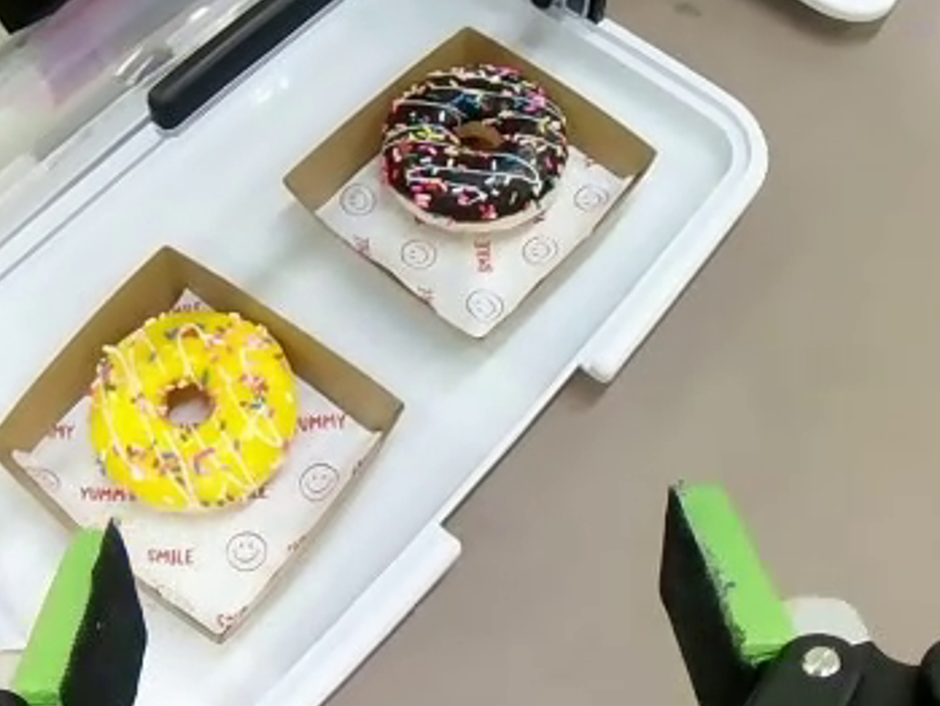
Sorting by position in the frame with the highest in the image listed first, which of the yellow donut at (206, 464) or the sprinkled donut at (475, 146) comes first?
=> the sprinkled donut
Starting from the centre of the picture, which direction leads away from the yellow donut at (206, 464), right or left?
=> right
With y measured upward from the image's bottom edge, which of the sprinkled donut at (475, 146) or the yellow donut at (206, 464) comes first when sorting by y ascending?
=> the yellow donut
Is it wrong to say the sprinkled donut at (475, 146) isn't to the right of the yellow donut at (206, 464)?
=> yes
